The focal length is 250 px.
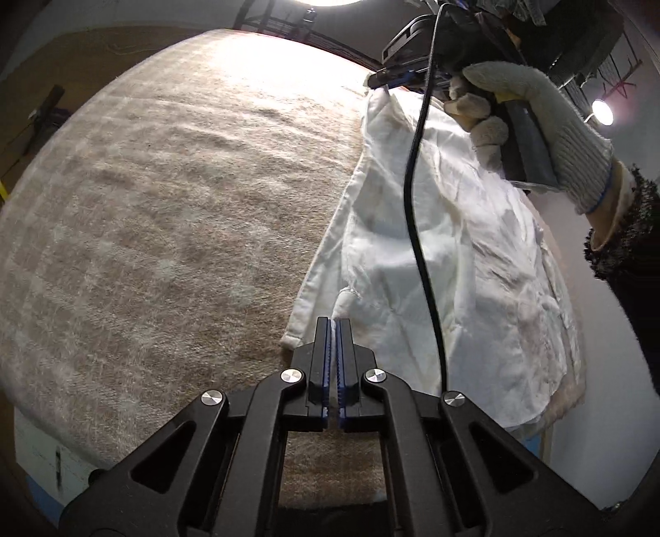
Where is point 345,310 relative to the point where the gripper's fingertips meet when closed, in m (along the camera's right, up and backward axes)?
(0.009, 0.006, -0.024)

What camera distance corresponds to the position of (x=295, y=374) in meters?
0.079

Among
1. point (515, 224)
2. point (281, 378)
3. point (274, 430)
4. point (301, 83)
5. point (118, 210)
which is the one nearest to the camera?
point (274, 430)

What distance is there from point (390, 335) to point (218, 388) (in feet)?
0.371

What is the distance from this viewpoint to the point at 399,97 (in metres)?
0.358

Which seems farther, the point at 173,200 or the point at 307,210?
the point at 307,210

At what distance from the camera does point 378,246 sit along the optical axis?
7.23 inches

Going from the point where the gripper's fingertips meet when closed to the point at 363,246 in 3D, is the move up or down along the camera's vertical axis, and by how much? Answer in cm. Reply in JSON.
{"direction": "up", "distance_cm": 4.7}

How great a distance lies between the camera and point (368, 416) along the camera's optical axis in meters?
0.067

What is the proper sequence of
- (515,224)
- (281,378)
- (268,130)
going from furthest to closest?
(515,224) > (268,130) > (281,378)

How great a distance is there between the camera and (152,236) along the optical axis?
12.5 centimetres

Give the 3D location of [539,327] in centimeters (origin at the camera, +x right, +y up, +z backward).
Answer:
(27.4, -8.3, -23.9)

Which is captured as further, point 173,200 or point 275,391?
point 173,200

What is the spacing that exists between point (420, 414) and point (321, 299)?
0.100 metres

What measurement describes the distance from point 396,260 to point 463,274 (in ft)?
0.216

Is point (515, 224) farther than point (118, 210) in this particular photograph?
Yes

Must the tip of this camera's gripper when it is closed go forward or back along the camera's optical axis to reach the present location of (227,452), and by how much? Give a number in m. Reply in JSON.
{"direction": "back", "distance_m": 0.075}

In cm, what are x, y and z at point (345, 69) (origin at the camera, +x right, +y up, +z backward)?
(2.6, 32.8, -33.6)

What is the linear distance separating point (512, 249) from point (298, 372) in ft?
1.141

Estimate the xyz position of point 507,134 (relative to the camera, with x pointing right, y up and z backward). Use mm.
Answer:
(124, 90, -127)

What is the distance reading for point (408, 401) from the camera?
66 mm

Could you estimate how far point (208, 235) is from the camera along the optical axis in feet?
0.459

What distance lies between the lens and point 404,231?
0.642 feet

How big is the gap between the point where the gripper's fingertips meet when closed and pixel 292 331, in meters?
0.024

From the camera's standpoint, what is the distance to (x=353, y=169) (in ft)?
0.714

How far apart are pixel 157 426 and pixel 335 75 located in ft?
1.419

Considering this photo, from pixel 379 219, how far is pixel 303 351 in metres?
0.129
